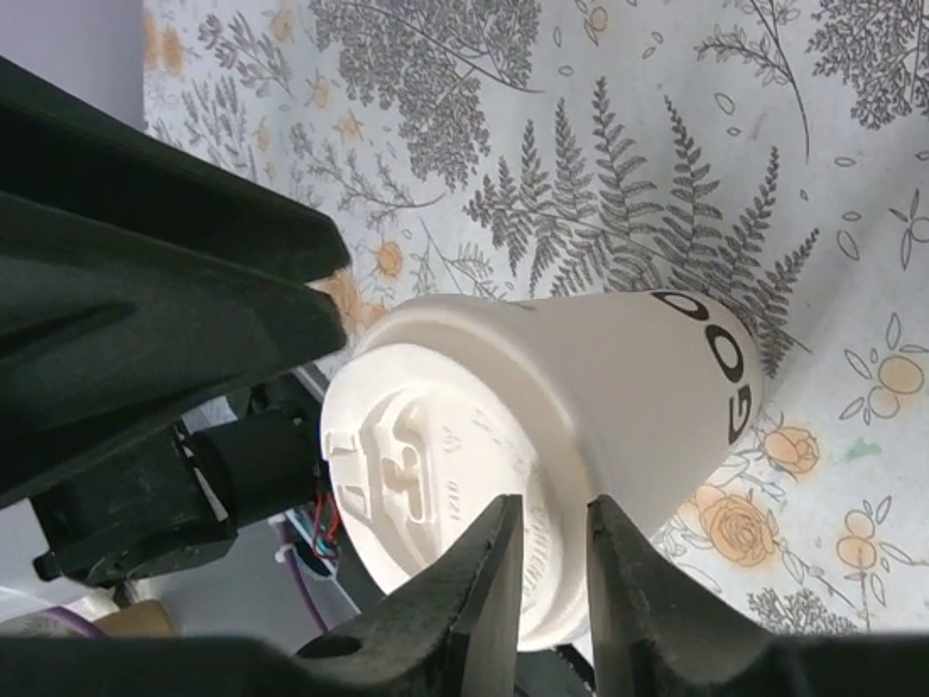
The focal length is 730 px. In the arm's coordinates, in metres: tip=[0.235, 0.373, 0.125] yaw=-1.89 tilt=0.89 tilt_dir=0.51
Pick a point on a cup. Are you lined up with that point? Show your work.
Cup: pixel (558, 400)
Spot straight below the gripper: (560, 499)
Error right in the image ~ -0.002 m
Error up in the image ~ 0.020 m
Image right, in the arm's axes = (cos(yaw), sin(yaw)) = (cos(-1.89), sin(-1.89)) = (-0.314, -0.949)
Image up, in the arm's axes = (-sin(yaw), cos(yaw)) = (0.949, -0.314)
Move = error right * image right + error up * image up = -0.002 * (-0.314, -0.949) + 0.020 * (0.949, -0.314) = (0.020, -0.004) m
New position = tip + move = (0.235, 0.373) + (0.020, -0.004) = (0.255, 0.369) m
Distance to move = sqrt(0.020**2 + (-0.004)**2) = 0.02040 m
Lined up (within 0.02 m)? 0.02040 >= 0.02, so no
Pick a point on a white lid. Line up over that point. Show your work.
White lid: pixel (428, 451)
Spot straight below the gripper: (560, 499)
Error right in the image ~ -0.042 m
Error up in the image ~ 0.000 m
Image right, in the arm's axes = (cos(yaw), sin(yaw)) = (cos(-1.89), sin(-1.89)) = (-0.314, -0.949)
Image up, in the arm's axes = (-sin(yaw), cos(yaw)) = (0.949, -0.314)
Move = error right * image right + error up * image up = -0.042 * (-0.314, -0.949) + 0.000 * (0.949, -0.314) = (0.013, 0.040) m
New position = tip + move = (0.235, 0.373) + (0.013, 0.040) = (0.248, 0.413) m
Distance to move = sqrt(0.013**2 + 0.040**2) = 0.042 m
Already lined up (within 0.02 m)? 0.042 >= 0.02, so no
